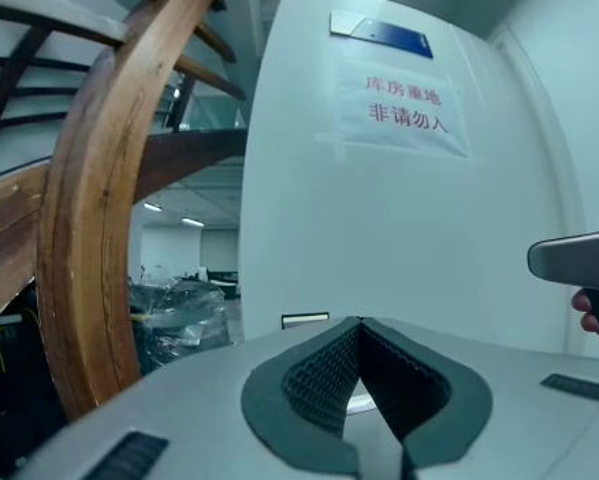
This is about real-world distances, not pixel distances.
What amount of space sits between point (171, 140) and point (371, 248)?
2.805ft

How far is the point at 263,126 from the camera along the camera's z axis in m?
0.32

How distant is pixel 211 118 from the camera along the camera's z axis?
268.7 centimetres

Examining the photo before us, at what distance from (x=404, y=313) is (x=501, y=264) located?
258mm

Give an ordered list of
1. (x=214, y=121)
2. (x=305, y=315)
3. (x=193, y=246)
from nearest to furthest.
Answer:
(x=305, y=315)
(x=214, y=121)
(x=193, y=246)

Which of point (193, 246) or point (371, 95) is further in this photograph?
point (193, 246)

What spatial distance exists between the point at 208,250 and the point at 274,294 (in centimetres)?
393.4

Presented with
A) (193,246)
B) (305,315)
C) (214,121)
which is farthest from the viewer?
(193,246)

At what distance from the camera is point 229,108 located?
2724mm

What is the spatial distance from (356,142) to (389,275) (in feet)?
0.75

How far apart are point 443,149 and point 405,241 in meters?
0.21

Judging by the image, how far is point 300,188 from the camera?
1.018ft

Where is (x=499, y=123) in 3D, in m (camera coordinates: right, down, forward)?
(0.516, -0.310, 0.328)

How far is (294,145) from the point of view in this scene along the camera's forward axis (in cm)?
31.5

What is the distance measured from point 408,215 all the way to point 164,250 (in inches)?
170.32

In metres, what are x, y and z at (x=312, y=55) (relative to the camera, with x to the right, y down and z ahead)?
(0.004, -0.371, 0.330)

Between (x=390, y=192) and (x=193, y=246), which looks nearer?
(x=390, y=192)

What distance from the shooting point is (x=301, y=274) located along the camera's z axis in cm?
30.1

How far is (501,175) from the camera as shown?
317 mm

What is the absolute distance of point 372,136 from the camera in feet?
1.04

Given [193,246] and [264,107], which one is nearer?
[264,107]

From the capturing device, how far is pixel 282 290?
299 millimetres

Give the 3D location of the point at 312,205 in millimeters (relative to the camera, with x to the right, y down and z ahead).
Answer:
(18, -51, 308)
